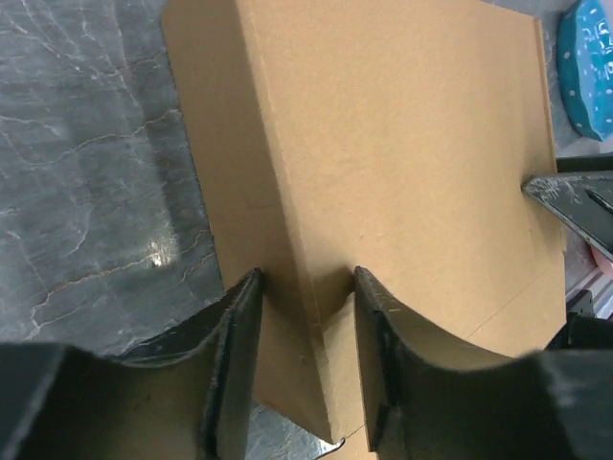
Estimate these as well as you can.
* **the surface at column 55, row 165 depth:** 13.6 cm
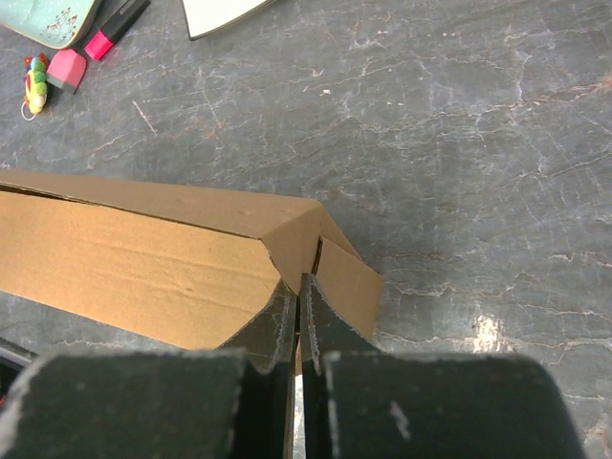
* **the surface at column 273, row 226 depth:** 15.3 cm
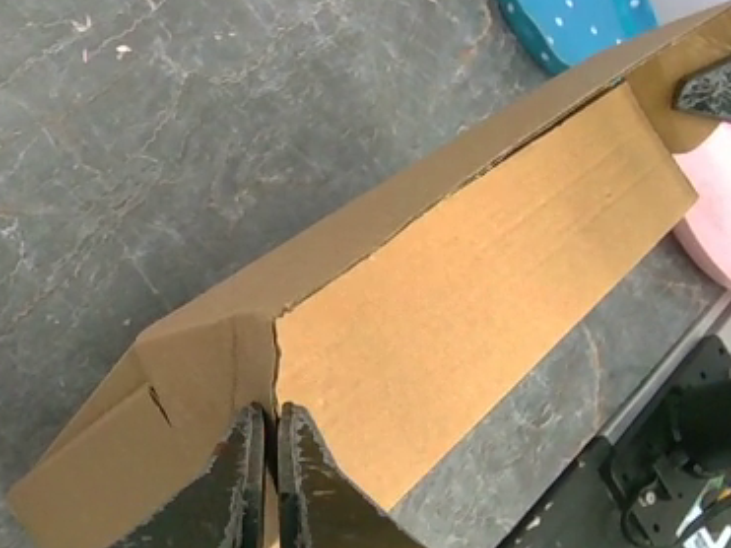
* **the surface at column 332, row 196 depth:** 46.8 cm
